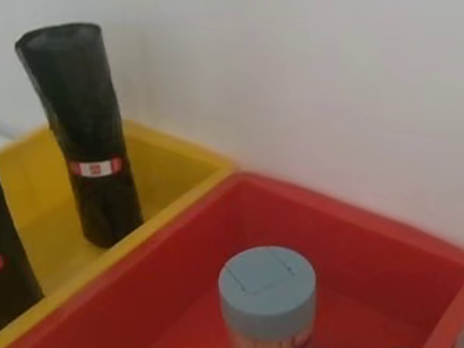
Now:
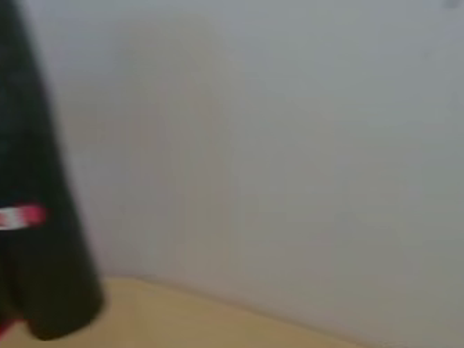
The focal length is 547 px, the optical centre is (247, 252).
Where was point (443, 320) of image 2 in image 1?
out of view
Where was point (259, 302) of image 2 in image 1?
out of view
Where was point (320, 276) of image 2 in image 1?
out of view
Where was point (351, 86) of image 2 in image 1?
out of view
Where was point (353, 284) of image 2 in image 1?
out of view
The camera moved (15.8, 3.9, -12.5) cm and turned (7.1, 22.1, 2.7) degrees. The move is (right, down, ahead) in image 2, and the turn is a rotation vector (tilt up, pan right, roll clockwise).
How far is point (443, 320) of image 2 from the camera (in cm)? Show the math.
Same point in image 1: out of view, so can't triangulate
Depth ≈ 37.1 cm
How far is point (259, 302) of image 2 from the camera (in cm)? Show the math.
Same point in image 1: out of view, so can't triangulate
Depth ≈ 42.0 cm
